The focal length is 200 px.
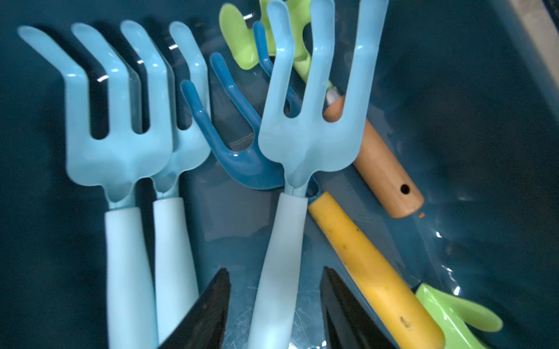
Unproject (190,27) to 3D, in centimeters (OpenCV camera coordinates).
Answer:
(-6.1, -9.7, 14.0)

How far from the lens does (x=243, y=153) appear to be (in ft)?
0.421

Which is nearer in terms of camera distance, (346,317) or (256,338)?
(346,317)

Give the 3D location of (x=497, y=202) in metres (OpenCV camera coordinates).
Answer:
(0.113, 0.014, 0.100)

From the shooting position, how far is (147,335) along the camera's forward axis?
0.111 metres

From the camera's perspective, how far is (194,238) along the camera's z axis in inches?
5.33

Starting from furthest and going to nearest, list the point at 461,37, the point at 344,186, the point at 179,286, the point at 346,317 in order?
1. the point at 344,186
2. the point at 179,286
3. the point at 461,37
4. the point at 346,317

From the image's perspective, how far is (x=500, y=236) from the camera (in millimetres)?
105

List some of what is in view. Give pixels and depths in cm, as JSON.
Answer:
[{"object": "pale-blue rake", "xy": [305, 142], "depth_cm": 11.9}]

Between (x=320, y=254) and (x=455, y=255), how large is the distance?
88mm

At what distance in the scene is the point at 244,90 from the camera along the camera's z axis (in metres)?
0.145

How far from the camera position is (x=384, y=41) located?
129mm

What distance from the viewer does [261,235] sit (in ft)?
0.445

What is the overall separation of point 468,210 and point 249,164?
13.5 centimetres

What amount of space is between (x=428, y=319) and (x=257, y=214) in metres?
0.113

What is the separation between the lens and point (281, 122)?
0.410 feet

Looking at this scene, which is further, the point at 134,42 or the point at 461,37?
the point at 134,42

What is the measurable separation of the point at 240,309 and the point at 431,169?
152 millimetres
